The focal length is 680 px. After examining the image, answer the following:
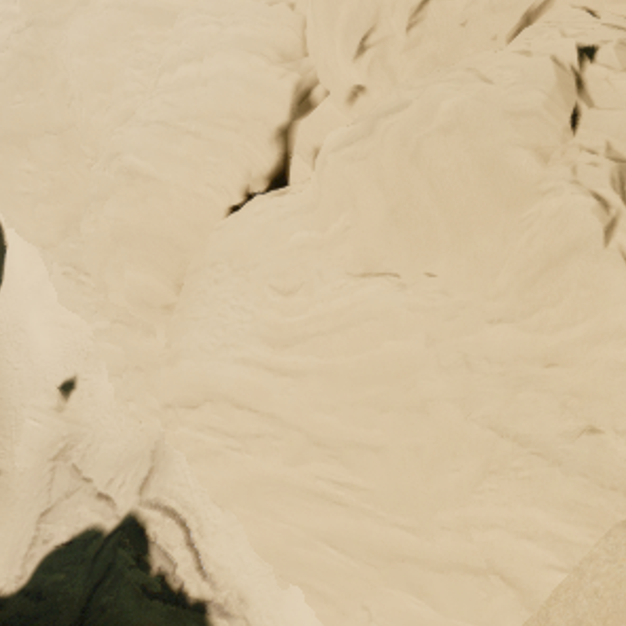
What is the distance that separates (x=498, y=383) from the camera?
548 inches

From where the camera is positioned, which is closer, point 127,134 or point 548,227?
point 548,227

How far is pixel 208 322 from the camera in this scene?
72.7 ft

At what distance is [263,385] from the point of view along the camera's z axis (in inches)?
803

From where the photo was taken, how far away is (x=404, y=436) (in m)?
16.7

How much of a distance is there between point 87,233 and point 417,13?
16.7 metres

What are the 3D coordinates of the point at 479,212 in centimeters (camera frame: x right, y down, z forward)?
(366, -210, 1470)

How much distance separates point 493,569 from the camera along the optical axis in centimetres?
1358

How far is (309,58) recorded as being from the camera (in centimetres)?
2491

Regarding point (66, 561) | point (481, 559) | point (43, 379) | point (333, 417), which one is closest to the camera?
point (481, 559)

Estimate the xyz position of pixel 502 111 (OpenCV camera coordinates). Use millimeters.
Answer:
(3737, -3825, 13368)

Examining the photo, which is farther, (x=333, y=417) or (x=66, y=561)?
(x=66, y=561)

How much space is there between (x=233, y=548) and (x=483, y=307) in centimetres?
1972

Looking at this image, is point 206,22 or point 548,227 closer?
point 548,227

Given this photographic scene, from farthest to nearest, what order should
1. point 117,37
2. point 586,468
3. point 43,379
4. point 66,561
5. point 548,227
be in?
point 43,379 > point 66,561 > point 117,37 > point 548,227 > point 586,468

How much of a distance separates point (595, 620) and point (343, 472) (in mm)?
18055

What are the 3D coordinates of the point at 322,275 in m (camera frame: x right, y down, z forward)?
(0.39, -0.90, 19.25)

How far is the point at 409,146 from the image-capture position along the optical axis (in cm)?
1514

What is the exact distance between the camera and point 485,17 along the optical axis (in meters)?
19.6

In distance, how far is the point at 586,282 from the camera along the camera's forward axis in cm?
1207

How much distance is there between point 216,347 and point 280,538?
630cm

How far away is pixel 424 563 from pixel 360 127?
37.1 feet

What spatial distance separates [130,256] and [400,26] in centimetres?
1293
